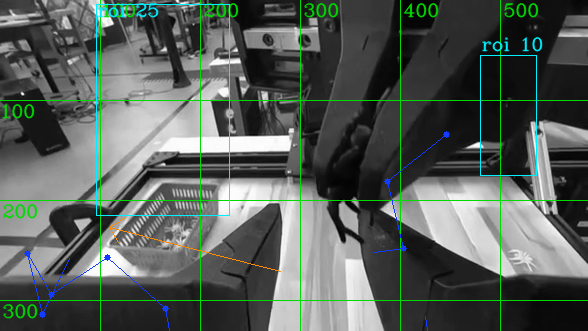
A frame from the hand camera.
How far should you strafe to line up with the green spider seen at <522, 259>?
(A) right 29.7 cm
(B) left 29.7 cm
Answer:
A
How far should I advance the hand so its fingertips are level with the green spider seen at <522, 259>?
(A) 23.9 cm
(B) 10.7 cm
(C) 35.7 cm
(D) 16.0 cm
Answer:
A
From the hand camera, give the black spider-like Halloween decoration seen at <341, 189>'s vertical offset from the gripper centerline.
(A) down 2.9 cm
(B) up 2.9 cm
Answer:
B
